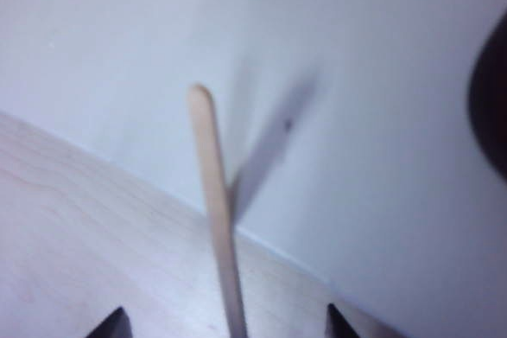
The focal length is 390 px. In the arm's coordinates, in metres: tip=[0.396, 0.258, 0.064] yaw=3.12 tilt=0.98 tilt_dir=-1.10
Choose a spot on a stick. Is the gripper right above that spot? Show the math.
Stick: pixel (219, 226)
Where the gripper would land: (315, 298)
Error right in the picture ~ 0.011 m, after correcting for the viewing angle (in raw pixels, the point is left of the landing spot)
Error up in the picture ~ 0.018 m
Picture right, in the arm's axes = (cos(yaw), sin(yaw)) = (cos(3.12), sin(3.12)) = (-1.000, 0.022)
Picture up, in the arm's axes = (-sin(yaw), cos(yaw)) = (-0.022, -1.000)
Move = error right * picture right + error up * picture up = 0.011 * (-1.000, 0.022) + 0.018 * (-0.022, -1.000) = (-0.011, -0.018) m
New position = tip + move = (0.396, 0.258) + (-0.011, -0.018) = (0.385, 0.240) m
Distance to move = sqrt((-0.011)**2 + (-0.018)**2) = 0.021 m
Lined up (within 0.02 m)? 0.021 >= 0.02, so no
